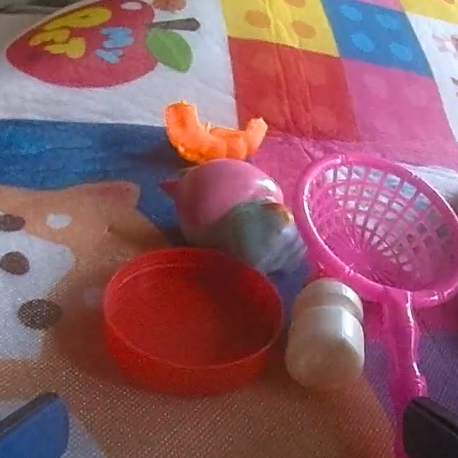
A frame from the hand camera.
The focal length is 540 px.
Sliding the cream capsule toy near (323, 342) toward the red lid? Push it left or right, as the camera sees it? Left
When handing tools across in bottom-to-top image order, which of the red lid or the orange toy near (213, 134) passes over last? The orange toy
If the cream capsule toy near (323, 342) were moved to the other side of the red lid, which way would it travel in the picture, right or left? Left
